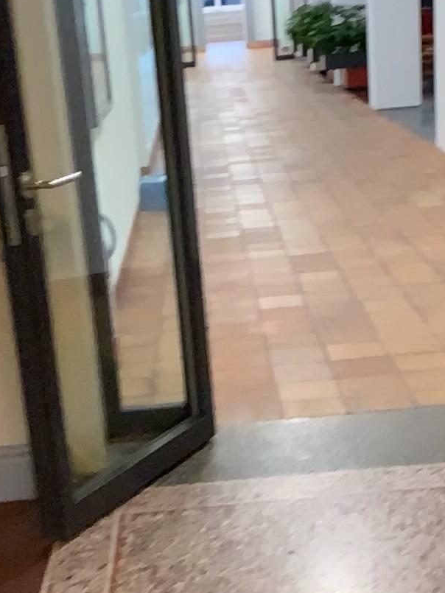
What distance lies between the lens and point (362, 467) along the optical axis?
12.6 ft

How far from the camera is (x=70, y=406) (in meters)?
4.06

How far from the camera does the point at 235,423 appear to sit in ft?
14.1

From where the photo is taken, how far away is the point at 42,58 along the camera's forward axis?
3.68 metres

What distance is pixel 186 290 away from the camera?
3874mm

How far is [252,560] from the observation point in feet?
10.6

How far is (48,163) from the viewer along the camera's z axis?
3700 mm

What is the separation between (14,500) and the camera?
148 inches

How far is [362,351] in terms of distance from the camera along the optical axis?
493 cm
